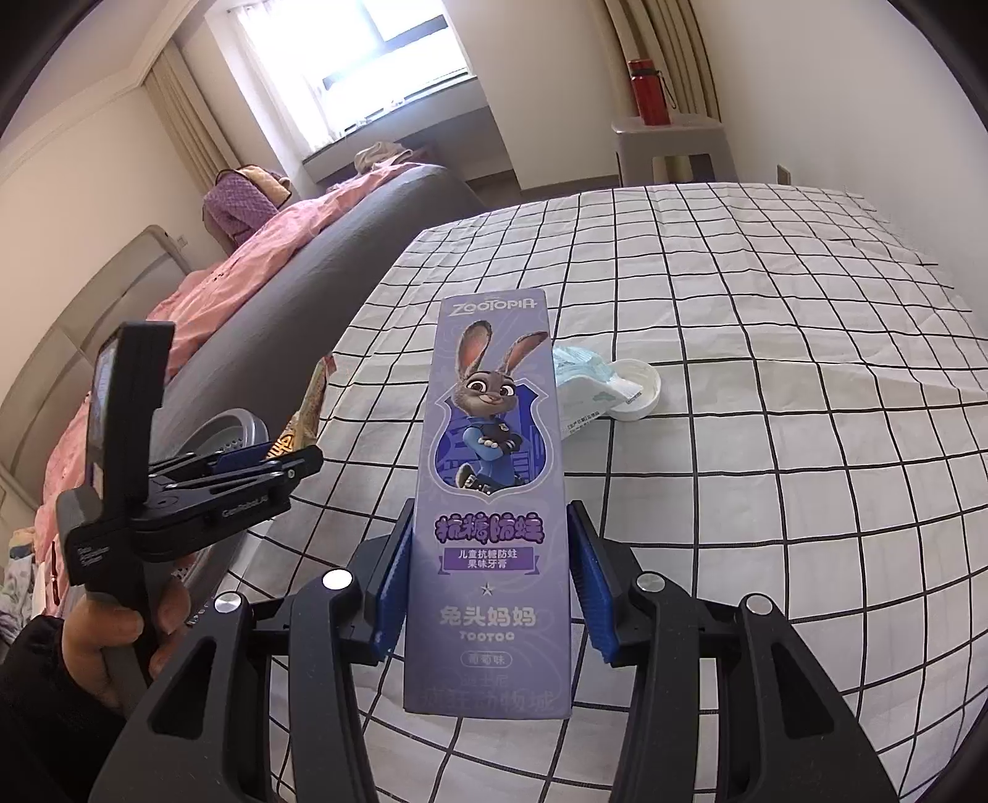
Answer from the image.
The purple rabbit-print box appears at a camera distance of nine centimetres.
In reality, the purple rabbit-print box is four centimetres wide.
